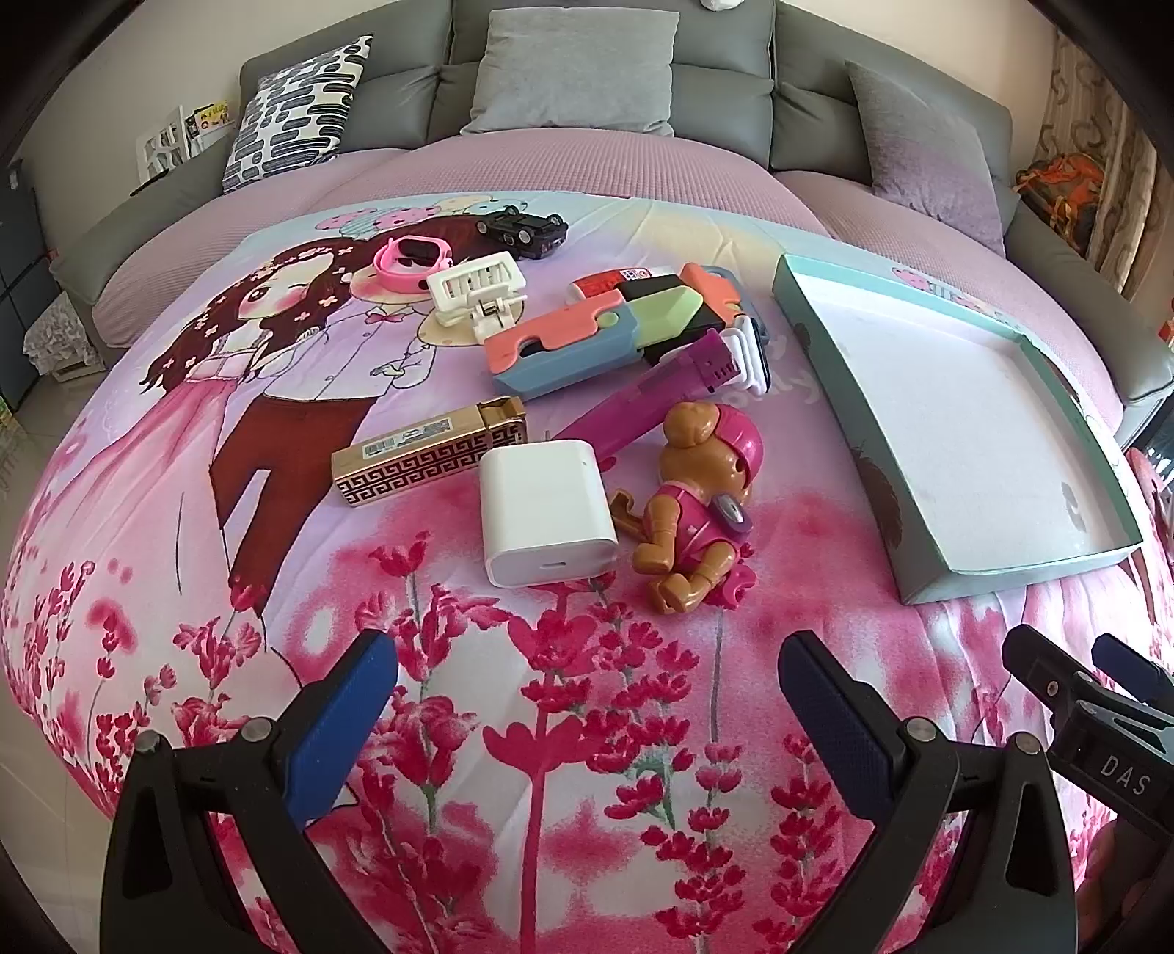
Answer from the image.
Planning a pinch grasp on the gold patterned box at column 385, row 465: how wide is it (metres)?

0.02 m

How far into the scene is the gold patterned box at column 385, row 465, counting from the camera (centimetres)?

16 cm or so.

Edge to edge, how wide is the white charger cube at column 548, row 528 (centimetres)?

4 cm or so.

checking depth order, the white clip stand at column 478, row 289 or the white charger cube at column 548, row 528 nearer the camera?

The white charger cube is closest.

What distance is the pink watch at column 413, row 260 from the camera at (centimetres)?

That's 28 cm.

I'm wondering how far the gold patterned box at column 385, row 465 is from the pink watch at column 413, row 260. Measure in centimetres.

21 cm or so.

